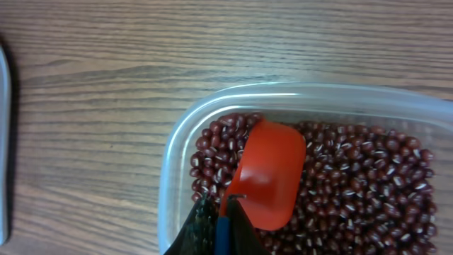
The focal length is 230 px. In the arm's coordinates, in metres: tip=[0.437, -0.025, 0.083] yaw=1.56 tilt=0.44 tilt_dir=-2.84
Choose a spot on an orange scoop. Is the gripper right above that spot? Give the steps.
Orange scoop: pixel (266, 178)
Where the gripper would land: (241, 170)
Offset right in the image ≈ 0.018 m
Offset up in the image ≈ 0.007 m (as if seen from straight overhead; perspective puts the point's pixel below the landing spot)
Image right, in the arm's axes = (cos(yaw), sin(yaw)) = (cos(1.56), sin(1.56)) = (0.011, 1.000)
Image up, in the arm's axes = (-sin(yaw), cos(yaw)) = (-1.000, 0.011)
Move = offset right * image right + offset up * image up = 0.018 * (0.011, 1.000) + 0.007 * (-1.000, 0.011) = (-0.007, 0.018) m
Target = tip + move = (0.437, -0.025) + (-0.007, 0.018) = (0.430, -0.007) m
Distance to move = sqrt((-0.007)^2 + 0.018^2) = 0.019 m
Lined up (within 0.02 m)? 0.019 < 0.02, so yes
